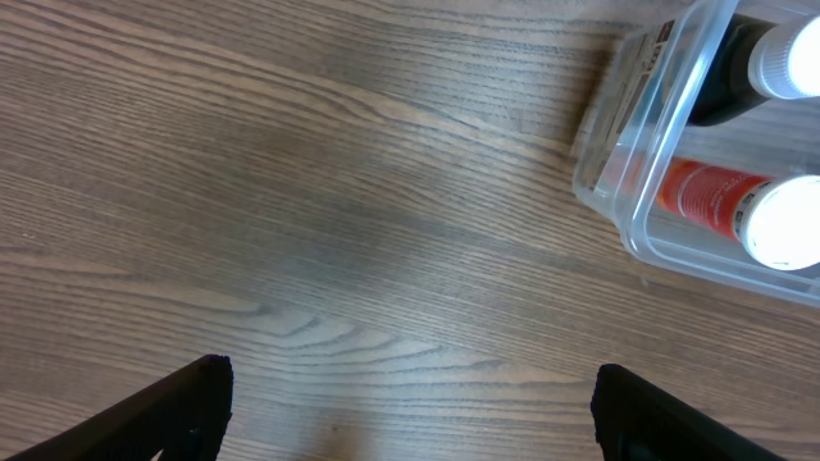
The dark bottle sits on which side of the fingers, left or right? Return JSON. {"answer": "right"}
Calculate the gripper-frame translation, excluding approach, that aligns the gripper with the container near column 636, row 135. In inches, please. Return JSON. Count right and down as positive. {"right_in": 4.2, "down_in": -1.1}
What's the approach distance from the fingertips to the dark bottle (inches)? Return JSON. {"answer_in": 4.1}
